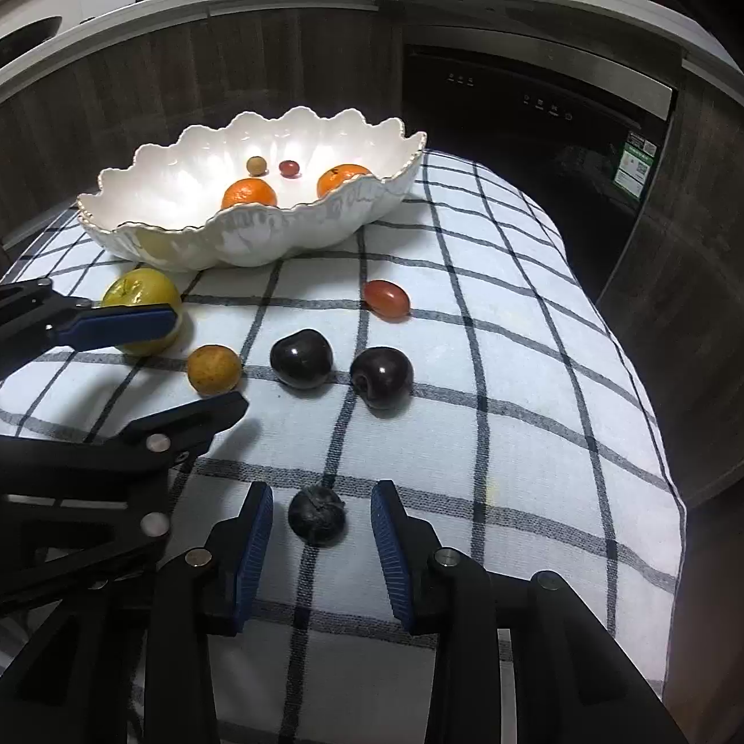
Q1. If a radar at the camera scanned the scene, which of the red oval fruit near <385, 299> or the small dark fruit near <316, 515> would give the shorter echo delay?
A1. The small dark fruit.

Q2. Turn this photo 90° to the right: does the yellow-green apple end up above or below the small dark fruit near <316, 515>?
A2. Above.

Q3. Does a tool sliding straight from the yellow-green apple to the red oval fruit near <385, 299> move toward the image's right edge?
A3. Yes.

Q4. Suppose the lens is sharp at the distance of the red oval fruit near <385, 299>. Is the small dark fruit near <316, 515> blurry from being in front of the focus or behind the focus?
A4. In front of the focus.

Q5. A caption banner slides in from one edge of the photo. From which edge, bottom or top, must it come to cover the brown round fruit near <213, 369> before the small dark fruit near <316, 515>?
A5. Top.

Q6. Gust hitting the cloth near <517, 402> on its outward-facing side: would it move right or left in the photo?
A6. Left.

